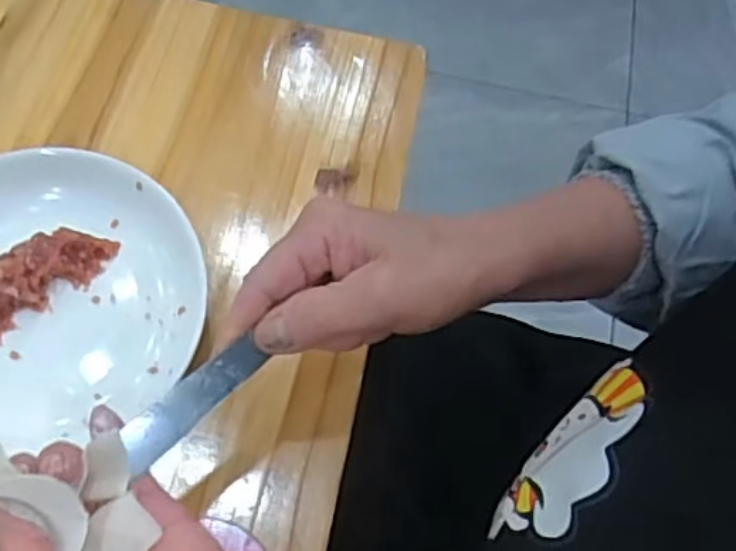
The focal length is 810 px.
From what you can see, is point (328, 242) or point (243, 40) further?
point (243, 40)

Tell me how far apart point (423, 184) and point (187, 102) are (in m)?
0.817

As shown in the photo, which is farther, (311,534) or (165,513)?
(311,534)

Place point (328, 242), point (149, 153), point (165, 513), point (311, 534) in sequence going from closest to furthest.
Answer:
1. point (165, 513)
2. point (328, 242)
3. point (311, 534)
4. point (149, 153)

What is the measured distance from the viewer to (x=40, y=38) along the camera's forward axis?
50.6 centimetres

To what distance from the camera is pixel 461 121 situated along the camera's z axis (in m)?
1.322

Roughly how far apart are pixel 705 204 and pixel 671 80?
110.1 cm

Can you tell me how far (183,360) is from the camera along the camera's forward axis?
1.316 ft

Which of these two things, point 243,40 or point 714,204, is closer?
point 714,204

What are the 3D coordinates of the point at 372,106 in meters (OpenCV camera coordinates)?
(0.001, -0.105, 0.498)

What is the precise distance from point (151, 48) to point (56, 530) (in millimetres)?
328

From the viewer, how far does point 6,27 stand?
1.659ft

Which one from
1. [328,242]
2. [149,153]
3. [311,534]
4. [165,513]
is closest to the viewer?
[165,513]

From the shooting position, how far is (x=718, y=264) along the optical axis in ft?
1.335

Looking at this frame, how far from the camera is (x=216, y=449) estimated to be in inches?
16.15

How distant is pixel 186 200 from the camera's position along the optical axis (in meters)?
0.478

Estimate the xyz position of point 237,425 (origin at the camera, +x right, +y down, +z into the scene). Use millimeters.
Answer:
(-68, 77, 413)

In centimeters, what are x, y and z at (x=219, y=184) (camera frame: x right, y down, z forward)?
(-9.2, -5.6, 48.4)

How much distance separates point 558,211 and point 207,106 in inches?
9.03

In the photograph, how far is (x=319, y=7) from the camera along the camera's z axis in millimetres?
1540

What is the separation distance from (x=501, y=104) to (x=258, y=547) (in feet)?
3.581

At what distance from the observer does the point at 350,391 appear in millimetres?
419

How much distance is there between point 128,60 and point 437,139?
0.835m
